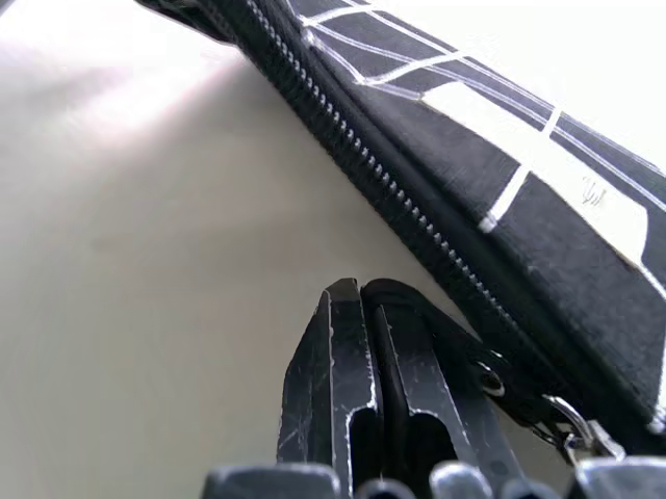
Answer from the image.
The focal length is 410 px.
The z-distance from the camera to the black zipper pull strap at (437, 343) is 7.3 centimeters.
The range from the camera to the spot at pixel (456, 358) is 6.9 centimeters.
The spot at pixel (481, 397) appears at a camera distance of 6.3 centimeters.
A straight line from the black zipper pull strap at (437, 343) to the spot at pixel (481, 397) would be 1.3 centimeters long.
